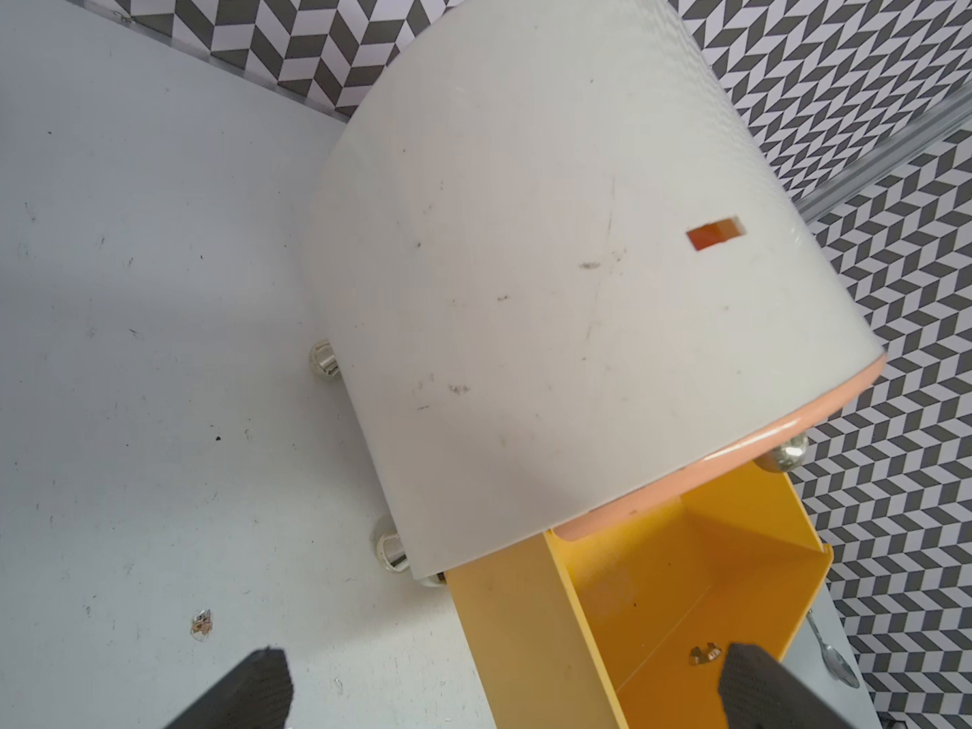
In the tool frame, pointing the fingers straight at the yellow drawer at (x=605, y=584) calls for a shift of 0.078 metres to the right and 0.128 metres down.
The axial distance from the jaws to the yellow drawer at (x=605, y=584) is 0.129 metres.
